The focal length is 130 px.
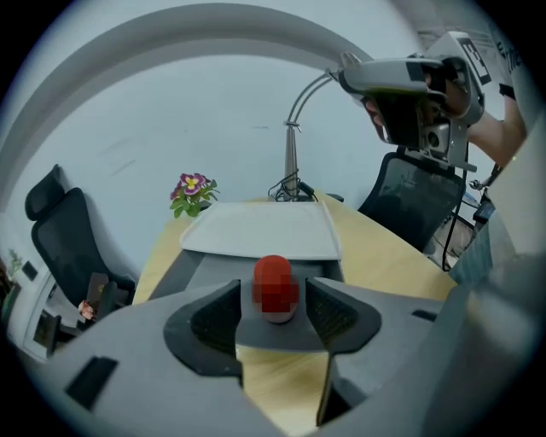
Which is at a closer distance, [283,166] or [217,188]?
[217,188]

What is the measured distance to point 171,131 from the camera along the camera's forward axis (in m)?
0.371

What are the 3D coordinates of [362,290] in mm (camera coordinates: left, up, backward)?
(-56, -47, -67)

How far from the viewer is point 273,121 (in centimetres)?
52.1

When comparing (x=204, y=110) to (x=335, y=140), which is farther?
(x=335, y=140)

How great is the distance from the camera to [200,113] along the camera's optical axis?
38.8 cm

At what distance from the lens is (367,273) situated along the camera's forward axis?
0.592ft

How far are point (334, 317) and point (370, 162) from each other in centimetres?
124.7

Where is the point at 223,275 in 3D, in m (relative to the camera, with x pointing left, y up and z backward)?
(0.086, -0.097, -0.199)

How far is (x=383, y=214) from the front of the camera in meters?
0.702

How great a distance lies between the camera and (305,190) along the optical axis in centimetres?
43.0

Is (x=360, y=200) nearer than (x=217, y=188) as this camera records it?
No

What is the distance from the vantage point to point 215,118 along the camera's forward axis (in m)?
0.422

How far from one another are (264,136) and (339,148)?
509 mm

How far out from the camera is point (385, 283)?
0.521 feet

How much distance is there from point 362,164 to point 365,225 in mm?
846

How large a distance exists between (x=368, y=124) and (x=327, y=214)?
1028mm

